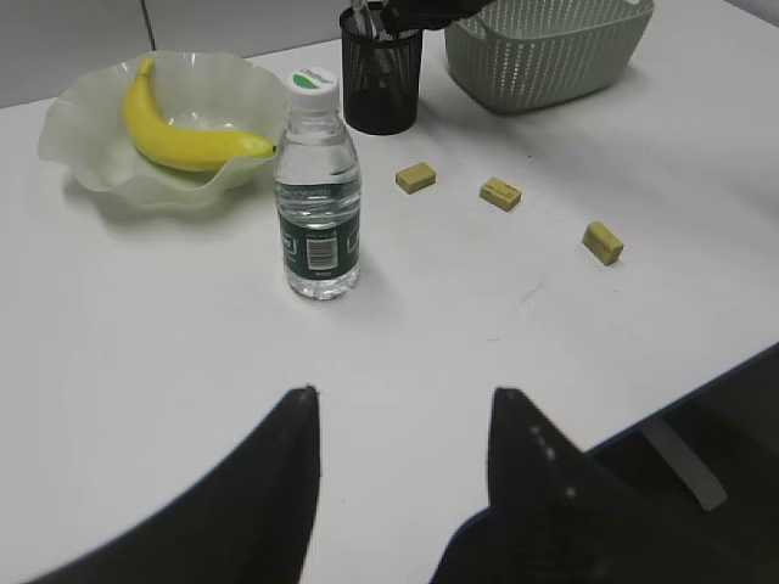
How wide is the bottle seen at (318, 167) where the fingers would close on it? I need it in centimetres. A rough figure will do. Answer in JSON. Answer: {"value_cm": 5}
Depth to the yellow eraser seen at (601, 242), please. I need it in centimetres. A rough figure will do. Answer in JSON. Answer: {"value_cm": 48}
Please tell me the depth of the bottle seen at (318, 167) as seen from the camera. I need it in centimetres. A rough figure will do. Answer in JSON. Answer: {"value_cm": 36}
